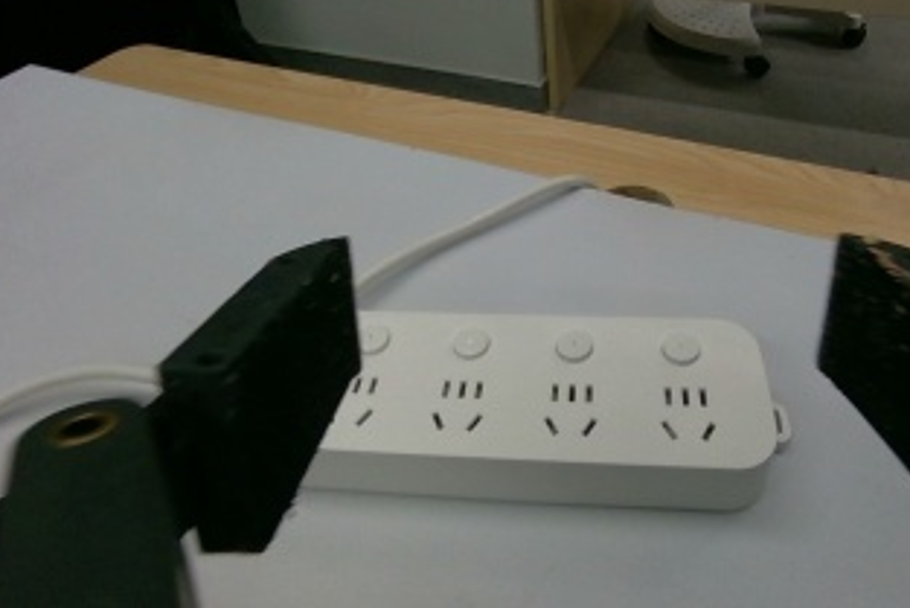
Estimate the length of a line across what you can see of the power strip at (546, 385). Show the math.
Physical size ≈ 7.5 cm
Opposite edges: (544, 502), (548, 315)
Size in pixels = √((548 − 544)² + (502 − 315)²) = 187 px
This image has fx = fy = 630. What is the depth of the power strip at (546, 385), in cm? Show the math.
Distance = focal length × physical size ÷ size in pixels = 630 × 7.5 ÷ 187 = 25.3 cm
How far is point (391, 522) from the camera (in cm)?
24.2
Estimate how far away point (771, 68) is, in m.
1.695
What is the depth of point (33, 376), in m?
0.308
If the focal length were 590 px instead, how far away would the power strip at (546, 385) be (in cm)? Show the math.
Distance = focal length × physical size ÷ size in pixels = 590 × 7.5 ÷ 187 = 23.7 cm
